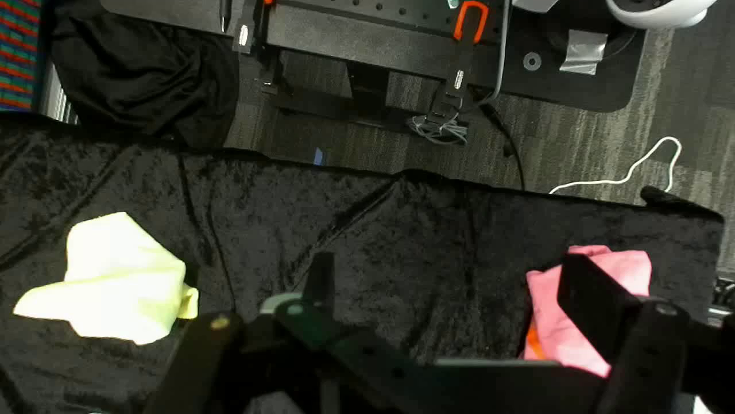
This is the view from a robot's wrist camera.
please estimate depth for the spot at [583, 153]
Roughly 1.35 meters.
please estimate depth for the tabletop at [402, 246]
Roughly 0.50 meters.
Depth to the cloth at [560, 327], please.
Roughly 0.44 meters.
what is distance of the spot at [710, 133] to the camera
Roughly 1.32 meters.
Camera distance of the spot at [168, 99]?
Roughly 1.34 meters.
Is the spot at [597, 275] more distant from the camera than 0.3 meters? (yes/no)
No.
